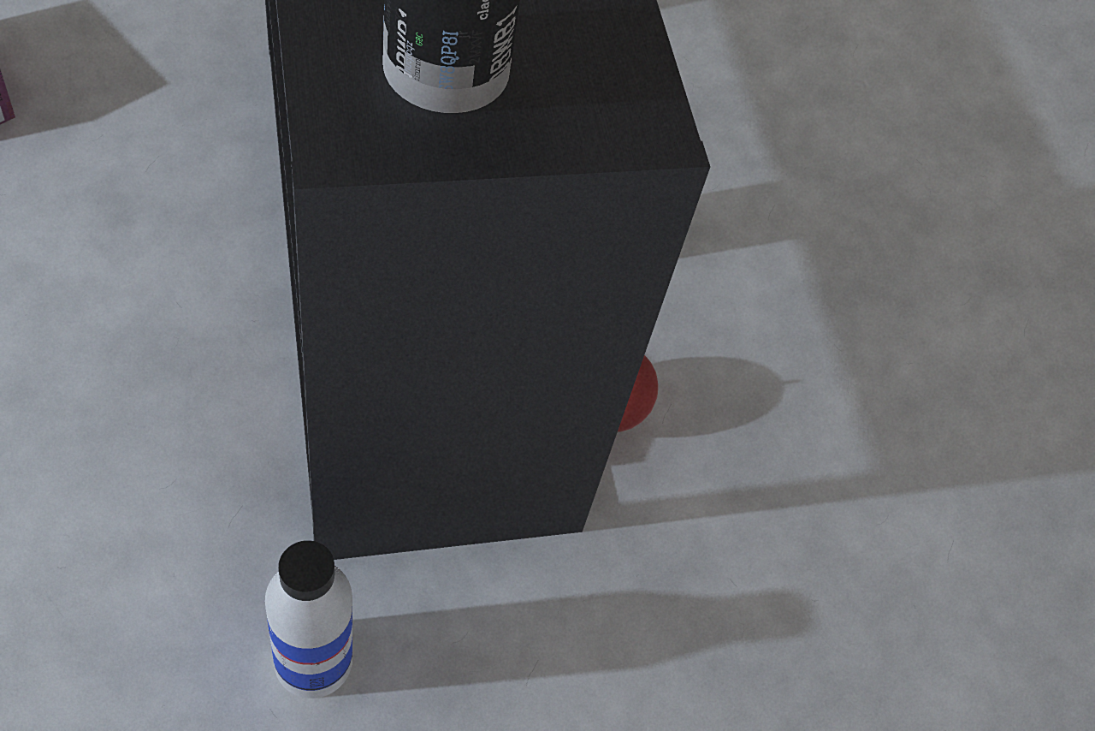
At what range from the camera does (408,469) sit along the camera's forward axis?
0.771m

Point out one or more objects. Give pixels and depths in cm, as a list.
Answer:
- bottle (310, 621): 71.5 cm

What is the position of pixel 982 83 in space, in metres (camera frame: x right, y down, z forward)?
(0.402, -0.261, 1.194)

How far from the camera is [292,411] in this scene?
91.8cm

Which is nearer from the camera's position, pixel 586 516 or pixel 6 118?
pixel 586 516

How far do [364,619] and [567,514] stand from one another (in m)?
0.151

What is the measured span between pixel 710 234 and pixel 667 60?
454 mm

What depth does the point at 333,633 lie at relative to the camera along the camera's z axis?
0.732 meters

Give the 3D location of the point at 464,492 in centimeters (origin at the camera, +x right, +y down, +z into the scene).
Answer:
(-5.2, 8.0, 81.1)

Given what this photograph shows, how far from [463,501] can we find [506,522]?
5.1 cm

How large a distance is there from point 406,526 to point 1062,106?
29.53 inches

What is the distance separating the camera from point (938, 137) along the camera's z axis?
1149mm

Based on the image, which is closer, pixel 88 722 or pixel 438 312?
pixel 438 312

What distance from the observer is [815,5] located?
122.2 cm

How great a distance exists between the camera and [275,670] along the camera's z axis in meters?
0.808

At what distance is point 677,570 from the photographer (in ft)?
2.921

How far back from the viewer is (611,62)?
1.981 feet
